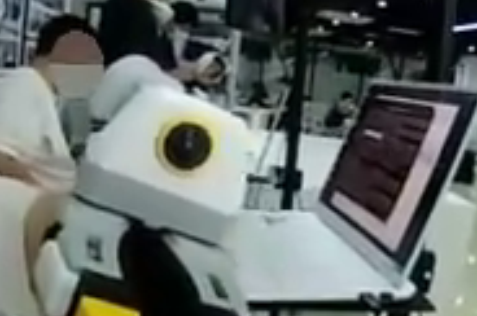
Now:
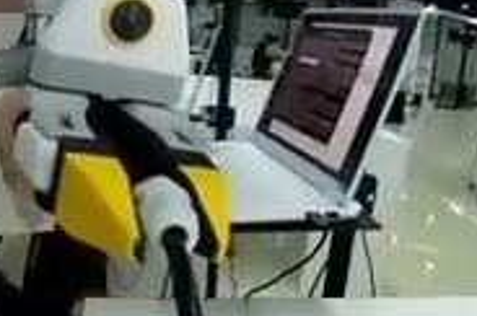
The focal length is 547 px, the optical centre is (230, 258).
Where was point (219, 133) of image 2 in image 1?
[285, 197]
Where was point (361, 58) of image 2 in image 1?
[423, 135]
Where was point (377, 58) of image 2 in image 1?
[438, 137]
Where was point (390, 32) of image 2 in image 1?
[451, 110]
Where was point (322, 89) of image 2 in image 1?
[384, 164]
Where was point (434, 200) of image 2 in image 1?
out of view
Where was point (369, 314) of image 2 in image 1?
out of view
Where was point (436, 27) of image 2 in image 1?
out of view
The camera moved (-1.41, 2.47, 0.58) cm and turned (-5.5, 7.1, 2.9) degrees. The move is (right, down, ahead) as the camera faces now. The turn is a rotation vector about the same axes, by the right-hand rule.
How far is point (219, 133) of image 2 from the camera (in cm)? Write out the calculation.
In image 1: (285, 197)
Lens distortion: small
Corrected for the turn = (285, 197) rotated by (5.5, -7.1, -2.9) degrees = (213, 142)
Shift in y = 142 - 133 = 9 px, too small to triangulate
Estimated depth ≈ 152.9 cm
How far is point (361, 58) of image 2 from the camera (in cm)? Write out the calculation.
In image 1: (423, 135)
Lens distortion: too large to triangulate
Estimated depth ≈ 64.6 cm
